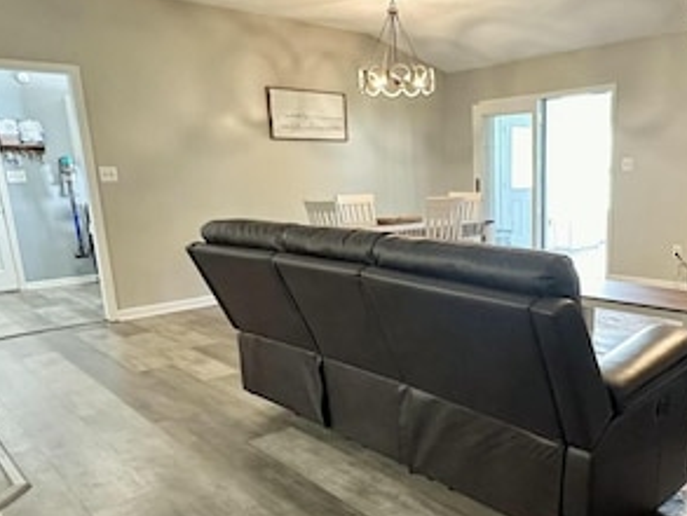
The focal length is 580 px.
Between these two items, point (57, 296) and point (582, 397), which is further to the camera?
point (57, 296)

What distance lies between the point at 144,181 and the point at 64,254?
2448 mm

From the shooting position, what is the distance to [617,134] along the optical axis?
548 cm

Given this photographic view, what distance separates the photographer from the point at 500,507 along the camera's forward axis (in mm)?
1849

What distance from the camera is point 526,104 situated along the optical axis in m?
6.43

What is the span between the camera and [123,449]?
9.52ft

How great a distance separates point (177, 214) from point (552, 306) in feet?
16.0

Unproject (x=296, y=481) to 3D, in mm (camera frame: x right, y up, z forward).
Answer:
(-160, -930, 2404)

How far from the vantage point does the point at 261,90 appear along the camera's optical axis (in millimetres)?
6183

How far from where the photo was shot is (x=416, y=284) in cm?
185

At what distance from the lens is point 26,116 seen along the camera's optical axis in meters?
7.30

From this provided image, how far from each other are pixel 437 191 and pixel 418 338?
5.84 m

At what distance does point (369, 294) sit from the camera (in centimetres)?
206

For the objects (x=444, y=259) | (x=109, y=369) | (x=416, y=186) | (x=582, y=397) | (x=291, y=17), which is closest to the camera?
(x=582, y=397)

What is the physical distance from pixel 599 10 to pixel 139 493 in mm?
5005

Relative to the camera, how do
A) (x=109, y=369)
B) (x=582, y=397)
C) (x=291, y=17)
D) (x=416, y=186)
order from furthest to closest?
(x=416, y=186) > (x=291, y=17) > (x=109, y=369) > (x=582, y=397)

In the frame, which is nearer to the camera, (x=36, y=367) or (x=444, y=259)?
(x=444, y=259)

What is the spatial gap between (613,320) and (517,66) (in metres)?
3.49

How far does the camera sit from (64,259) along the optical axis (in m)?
7.62

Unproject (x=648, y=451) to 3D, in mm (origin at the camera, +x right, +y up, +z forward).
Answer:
(1022, -648, 1710)

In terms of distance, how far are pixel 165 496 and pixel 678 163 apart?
4951 millimetres

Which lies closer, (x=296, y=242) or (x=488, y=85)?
(x=296, y=242)

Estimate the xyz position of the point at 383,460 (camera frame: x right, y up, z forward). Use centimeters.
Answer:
(20, -90, 250)
